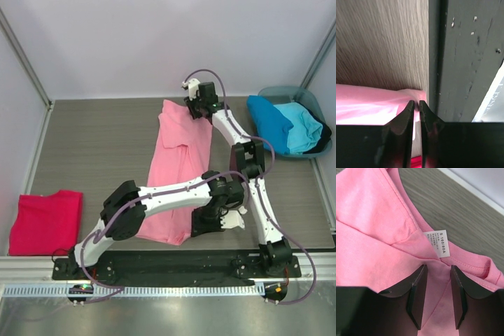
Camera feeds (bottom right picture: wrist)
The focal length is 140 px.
**Quick check: fingertips to the white size label @ (437, 243), along the approach axis, how far (centimeters)?**
about 2.4 cm

